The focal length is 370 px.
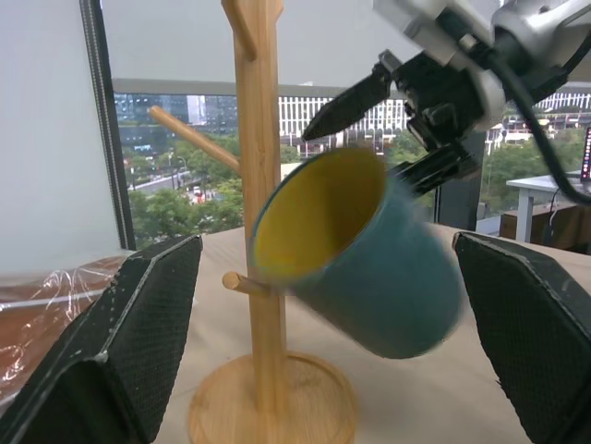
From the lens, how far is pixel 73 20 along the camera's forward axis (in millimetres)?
615

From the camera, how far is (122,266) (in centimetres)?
7.3

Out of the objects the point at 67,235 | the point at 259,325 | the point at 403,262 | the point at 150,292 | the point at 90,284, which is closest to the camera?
the point at 150,292

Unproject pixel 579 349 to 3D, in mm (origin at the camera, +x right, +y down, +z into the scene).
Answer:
(46, 20, 58)

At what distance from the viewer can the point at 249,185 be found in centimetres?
21.2

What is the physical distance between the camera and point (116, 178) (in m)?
0.69

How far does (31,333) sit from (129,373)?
0.872ft

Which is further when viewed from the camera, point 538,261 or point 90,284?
point 90,284

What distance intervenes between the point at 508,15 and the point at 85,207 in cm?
68.2

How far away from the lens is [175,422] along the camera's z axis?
271mm

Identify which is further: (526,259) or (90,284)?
(90,284)

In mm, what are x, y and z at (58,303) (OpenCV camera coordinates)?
(-183, 63, 280)

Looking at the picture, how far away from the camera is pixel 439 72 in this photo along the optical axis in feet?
0.73

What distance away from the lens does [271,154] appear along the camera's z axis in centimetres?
21.2

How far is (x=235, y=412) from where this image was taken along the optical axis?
26.7cm

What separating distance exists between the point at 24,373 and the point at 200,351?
0.462 feet

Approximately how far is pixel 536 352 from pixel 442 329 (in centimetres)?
11.5

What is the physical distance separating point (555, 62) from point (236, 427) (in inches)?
12.57

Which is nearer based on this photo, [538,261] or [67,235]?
[538,261]

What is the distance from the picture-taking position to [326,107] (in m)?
0.27

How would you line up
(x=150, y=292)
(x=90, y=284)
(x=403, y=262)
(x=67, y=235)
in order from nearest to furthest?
(x=150, y=292)
(x=403, y=262)
(x=90, y=284)
(x=67, y=235)

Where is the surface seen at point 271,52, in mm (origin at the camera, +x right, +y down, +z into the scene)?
(-13, -92, 195)

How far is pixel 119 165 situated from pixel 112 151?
1.15 inches
